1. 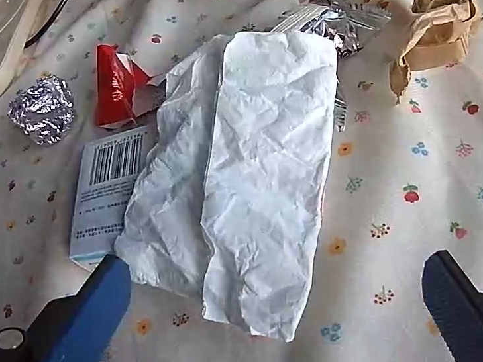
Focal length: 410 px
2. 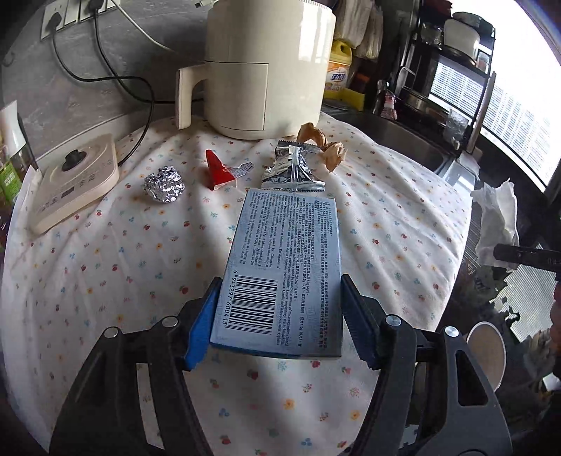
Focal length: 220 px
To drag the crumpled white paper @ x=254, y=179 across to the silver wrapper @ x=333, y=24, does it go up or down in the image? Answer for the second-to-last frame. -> Up.
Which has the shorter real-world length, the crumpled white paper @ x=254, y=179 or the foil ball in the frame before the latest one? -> The foil ball.
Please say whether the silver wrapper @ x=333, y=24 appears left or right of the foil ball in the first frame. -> Right.
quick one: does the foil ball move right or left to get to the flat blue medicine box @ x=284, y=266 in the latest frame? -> Right.
